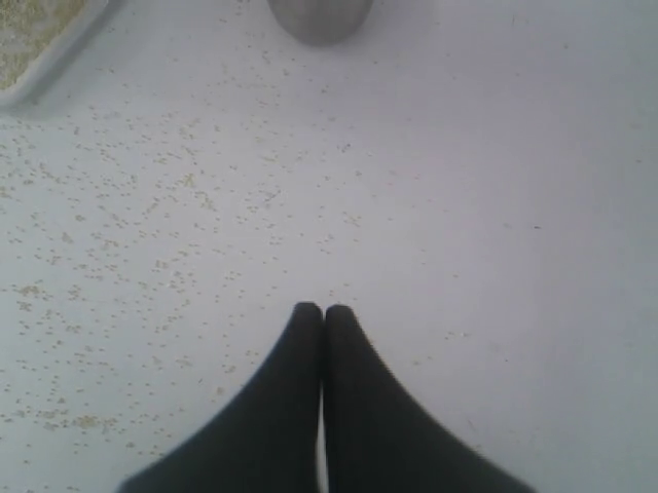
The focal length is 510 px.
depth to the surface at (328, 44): 401 mm.
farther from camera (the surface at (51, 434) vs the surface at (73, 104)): The surface at (73, 104).
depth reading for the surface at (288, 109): 388 mm.
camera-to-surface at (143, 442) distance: 332 mm.
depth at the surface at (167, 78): 390 mm.
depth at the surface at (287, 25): 395 mm.
